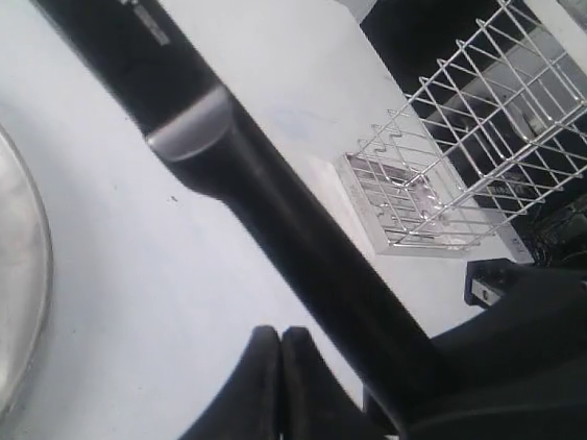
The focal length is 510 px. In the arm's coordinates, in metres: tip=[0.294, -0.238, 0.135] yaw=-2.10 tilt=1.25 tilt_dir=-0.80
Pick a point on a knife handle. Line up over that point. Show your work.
Knife handle: at (296, 250)
Going straight down, the gripper lands at: (280, 363)
Offset right in the image ≈ -0.017 m (as if seen from straight overhead; perspective puts the point's pixel right of the landing spot)
Offset up in the image ≈ 0.009 m
Image right, in the arm's axes = (cos(yaw), sin(yaw)) = (cos(-2.10), sin(-2.10)) = (-0.505, -0.863)
Image up, in the arm's axes = (-sin(yaw), cos(yaw)) = (0.863, -0.505)
Move = offset right × image right + offset up × image up = -0.017 × (-0.505, -0.863) + 0.009 × (0.863, -0.505) = (0.016, 0.010) m
New position = tip + move = (0.294, -0.238) + (0.016, 0.010) = (0.310, -0.228) m
Length of the move = √(0.016² + 0.010²) = 0.019 m
Lined up to begin with (within 0.02 m)? 0.019 < 0.02, so yes
